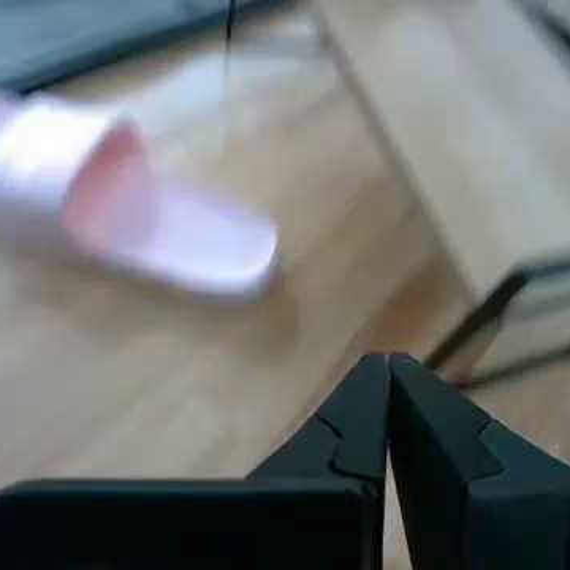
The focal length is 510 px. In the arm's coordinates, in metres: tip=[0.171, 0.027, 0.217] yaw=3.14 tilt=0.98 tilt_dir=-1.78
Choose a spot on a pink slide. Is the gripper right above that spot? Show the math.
Pink slide: pixel (91, 189)
Where the gripper would land: (252, 543)
Error right in the image ≈ -0.135 m
Error up in the image ≈ 0.206 m
Image right, in the arm's axes = (cos(yaw), sin(yaw)) = (cos(3.14), sin(3.14)) = (-1.000, 0.002)
Image up, in the arm's axes = (-sin(yaw), cos(yaw)) = (-0.002, -1.000)
Move = error right · image right + error up · image up = -0.135 · (-1.000, 0.002) + 0.206 · (-0.002, -1.000) = (0.135, -0.206) m
New position = tip + move = (0.171, 0.027) + (0.135, -0.206) = (0.306, -0.179) m
Distance to move = √(0.135² + (-0.206)²) = 0.246 m
Lined up (within 0.02 m)? 0.246 ≥ 0.02, so no
